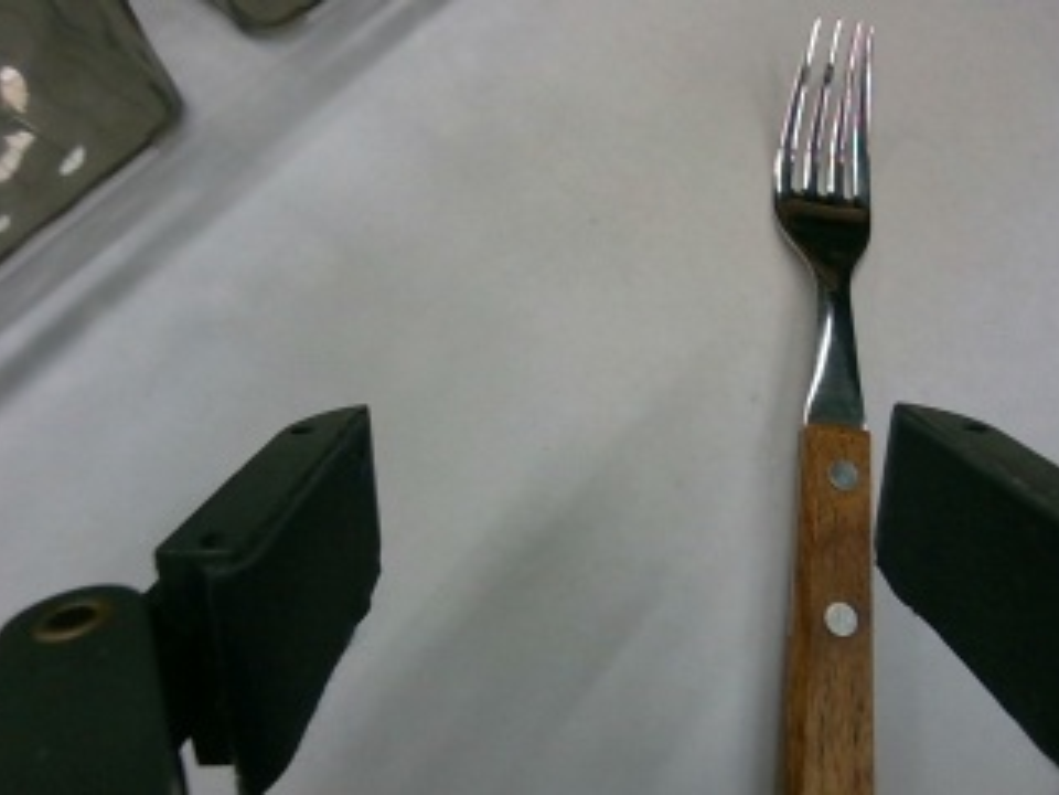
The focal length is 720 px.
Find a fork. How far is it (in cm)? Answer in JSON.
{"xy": [822, 154], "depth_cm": 18.3}
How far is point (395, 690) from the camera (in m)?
0.131
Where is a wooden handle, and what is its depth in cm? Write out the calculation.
Location: (828, 720)
Edge pixels: (792, 609), (868, 609)
Size in the image = 868 - 792 = 76 px
Real size ≈ 1.4 cm
Depth = focal length × real size / size in the image = 720 × 1.4 / 76 = 13.3 cm
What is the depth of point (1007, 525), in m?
0.075
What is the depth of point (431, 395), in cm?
15.2
